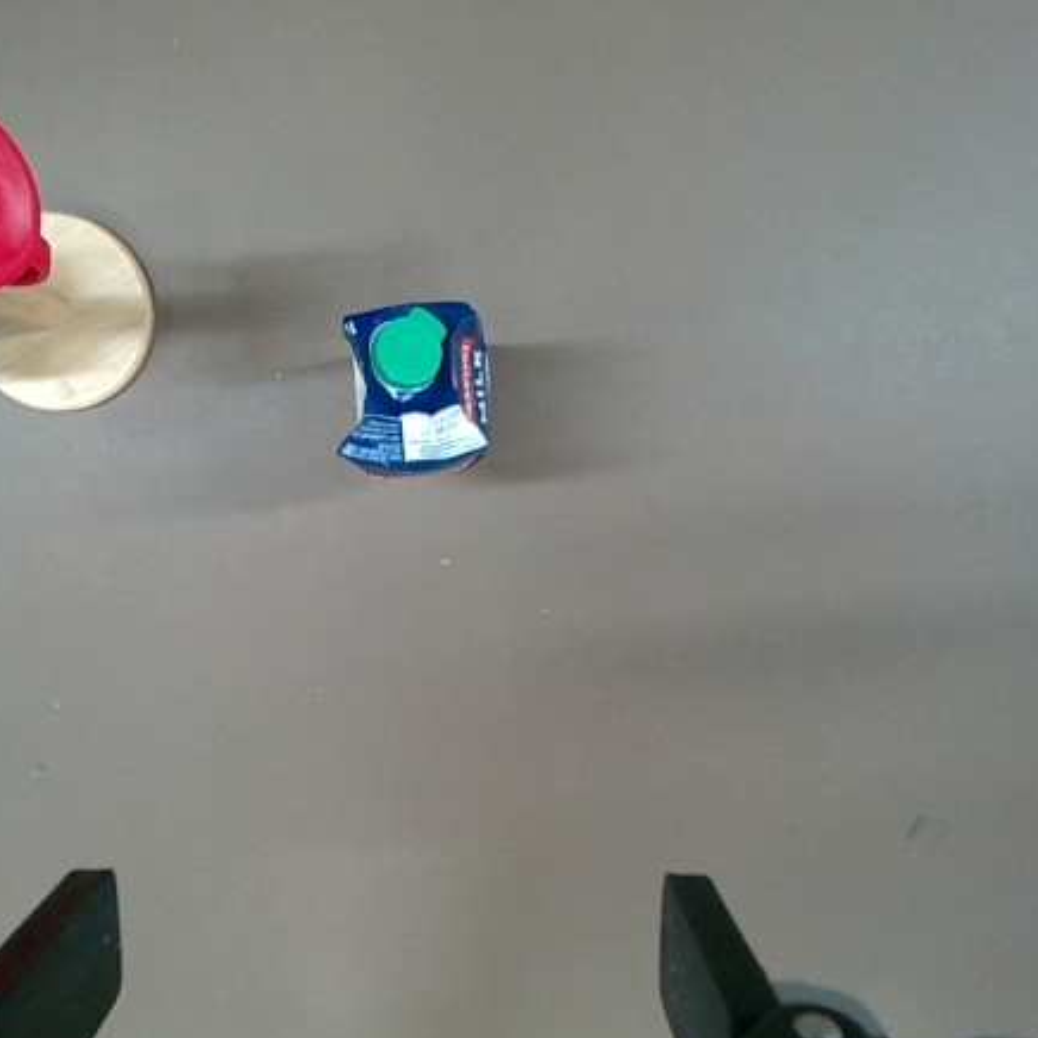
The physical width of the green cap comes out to 3.1 centimetres.
